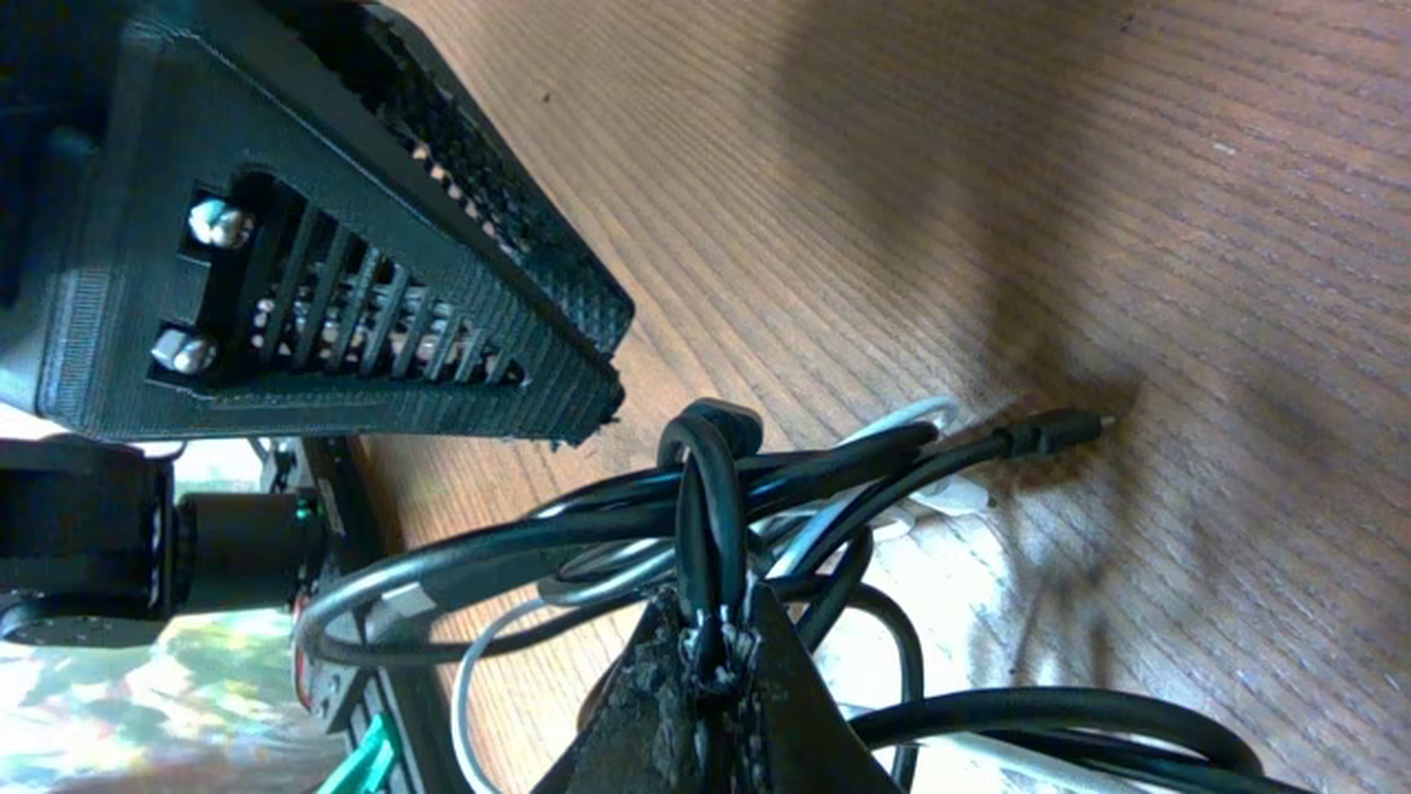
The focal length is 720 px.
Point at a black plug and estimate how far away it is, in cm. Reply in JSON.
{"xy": [1061, 428], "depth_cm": 15.0}
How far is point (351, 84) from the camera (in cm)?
13.4
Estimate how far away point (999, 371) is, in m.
0.168
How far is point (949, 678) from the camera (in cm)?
16.8
